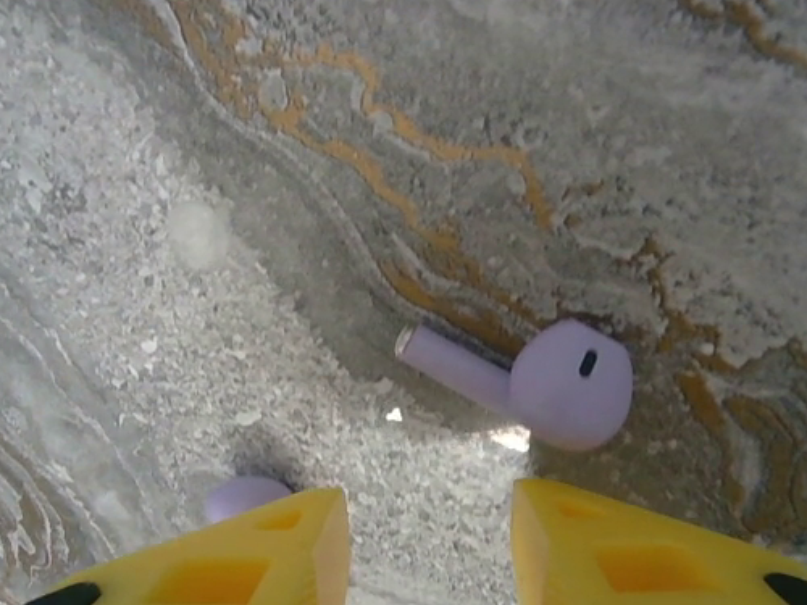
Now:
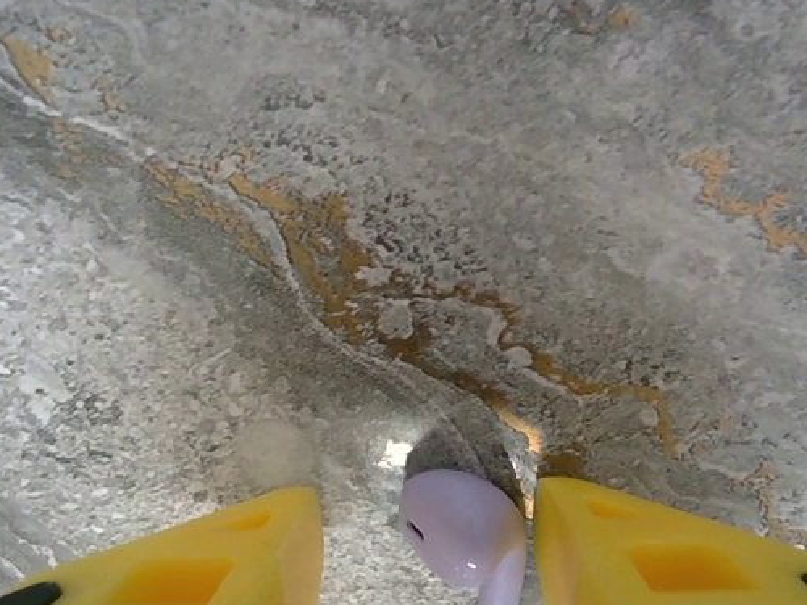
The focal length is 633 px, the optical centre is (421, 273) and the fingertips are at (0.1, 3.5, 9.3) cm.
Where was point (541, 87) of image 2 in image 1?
out of view
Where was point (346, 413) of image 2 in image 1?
[246, 192]
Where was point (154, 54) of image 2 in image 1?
out of view
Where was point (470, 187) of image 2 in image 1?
out of view
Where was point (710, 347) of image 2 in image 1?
[568, 96]
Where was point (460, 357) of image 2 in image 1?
[331, 125]
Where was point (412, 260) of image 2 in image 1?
[277, 27]
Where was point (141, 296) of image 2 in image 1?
[85, 87]
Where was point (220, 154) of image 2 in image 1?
out of view
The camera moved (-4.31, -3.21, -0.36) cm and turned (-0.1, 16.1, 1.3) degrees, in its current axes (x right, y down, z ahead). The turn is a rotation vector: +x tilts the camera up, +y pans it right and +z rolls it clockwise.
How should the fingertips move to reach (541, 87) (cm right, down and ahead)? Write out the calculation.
Match in image 1: out of view, so can't triangulate
Depth ≈ 7.3 cm
Right of the camera = (x − centre x) × depth / focal length = (541 − 421) × 7.3 / 633 = 1.4 cm
Down from the camera = (y − centre y) × depth / focal length = (87 − 273) × 7.3 / 633 = -2.1 cm
Offset = (right, down, depth) − fingertips = (1.4, -2.1, 7.3) − (0.1, 3.5, 9.3) = (1.3, -5.6, -2.0) cm
Between the fingers? no
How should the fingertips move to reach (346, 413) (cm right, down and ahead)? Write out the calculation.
Match in image 1: (246, 192)
Lens distortion: small
Without the rotation = (246, 192) rotated by (0.1, -16.1, -1.3) degrees = (30, 187)
Disparity in x = 30 − 346 = -316 px
Pixels from centre = 30 − 421 = -391 px
Depth = (focal length × move right − pixels from centre × move ahead) / disparity = (633 × (-4.31) − (-391) × (-0.36)) / (-316) = (-2728.23 − 140.76) / (-316) = -2868.99 / (-316) = 9.1 cm
Right of the camera = (x − centre x) × depth / focal length = (346 − 421) × 9.1 / 633 = -1.1 cm
Down from the camera = (y − centre y) × depth / focal length = (413 − 273) × 9.1 / 633 = 2.0 cm
Offset = (right, down, depth) − fingertips = (-1.1, 2.0, 9.1) − (0.1, 3.5, 9.3) = (-1.2, -1.5, -0.2) cm
Between the fingers? maybe
